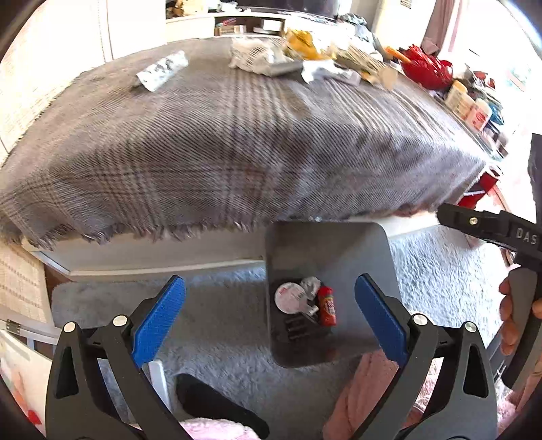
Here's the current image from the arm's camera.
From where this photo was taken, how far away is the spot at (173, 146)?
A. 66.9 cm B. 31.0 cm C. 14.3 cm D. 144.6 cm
C
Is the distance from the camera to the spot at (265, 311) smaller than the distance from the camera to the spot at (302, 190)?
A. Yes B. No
B
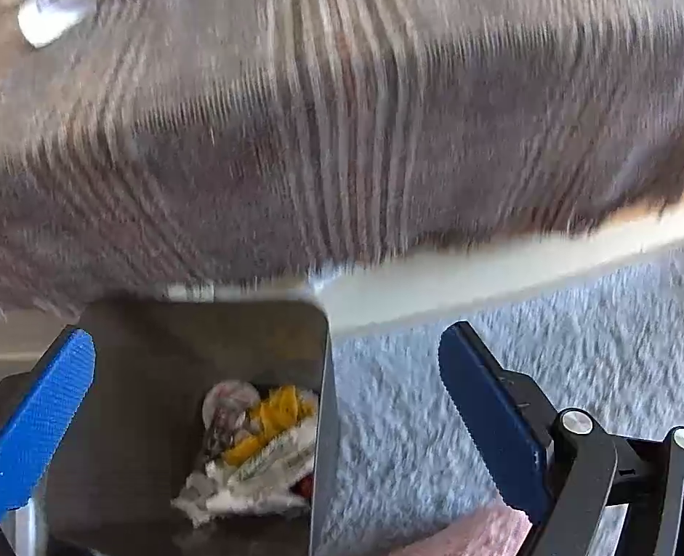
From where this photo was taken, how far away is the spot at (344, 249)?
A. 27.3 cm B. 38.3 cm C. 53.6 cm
A
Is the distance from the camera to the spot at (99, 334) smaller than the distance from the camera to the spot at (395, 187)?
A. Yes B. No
B
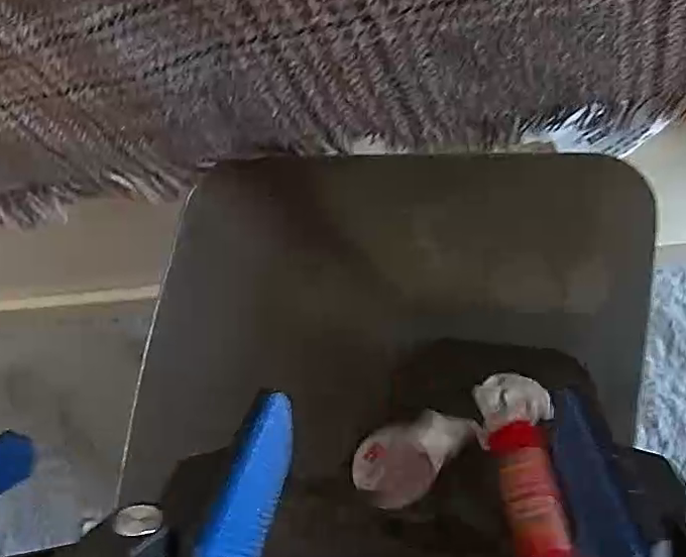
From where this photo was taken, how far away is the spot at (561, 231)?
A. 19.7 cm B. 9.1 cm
A
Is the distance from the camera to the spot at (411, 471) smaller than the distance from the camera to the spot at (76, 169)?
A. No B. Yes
B
